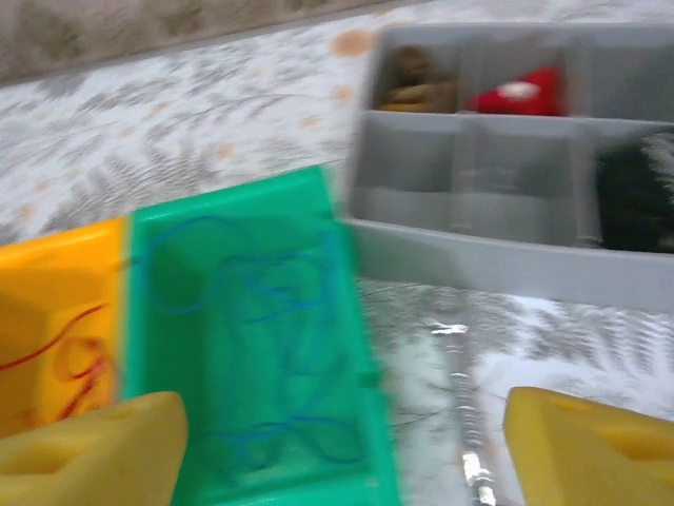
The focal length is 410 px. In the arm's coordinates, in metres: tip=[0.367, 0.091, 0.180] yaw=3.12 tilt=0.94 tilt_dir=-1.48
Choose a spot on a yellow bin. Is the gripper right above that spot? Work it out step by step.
Yellow bin: pixel (61, 279)
Going straight down, the gripper lands at: (379, 439)
Offset right in the image ≈ -0.206 m
Offset up in the image ≈ 0.103 m
Image right, in the arm's axes = (cos(yaw), sin(yaw)) = (cos(3.12), sin(3.12)) = (-1.000, 0.022)
Image up, in the arm's axes = (-sin(yaw), cos(yaw)) = (-0.022, -1.000)
Move = offset right * image right + offset up * image up = -0.206 * (-1.000, 0.022) + 0.103 * (-0.022, -1.000) = (0.204, -0.108) m
Target = tip + move = (0.367, 0.091) + (0.204, -0.108) = (0.571, -0.017) m
Distance to move = sqrt(0.204^2 + (-0.108)^2) = 0.231 m
Lined up (within 0.02 m)? 0.231 >= 0.02, so no
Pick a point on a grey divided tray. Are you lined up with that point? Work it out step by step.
Grey divided tray: pixel (476, 200)
Going straight down, the gripper lands at: (379, 439)
Offset right in the image ≈ 0.074 m
Offset up in the image ≈ 0.159 m
Image right, in the arm's axes = (cos(yaw), sin(yaw)) = (cos(3.12), sin(3.12)) = (-1.000, 0.022)
Image up, in the arm's axes = (-sin(yaw), cos(yaw)) = (-0.022, -1.000)
Move = offset right * image right + offset up * image up = 0.074 * (-1.000, 0.022) + 0.159 * (-0.022, -1.000) = (-0.077, -0.157) m
Target = tip + move = (0.367, 0.091) + (-0.077, -0.157) = (0.290, -0.066) m
Distance to move = sqrt((-0.077)^2 + (-0.157)^2) = 0.175 m
Lined up (within 0.02 m)? 0.175 >= 0.02, so no
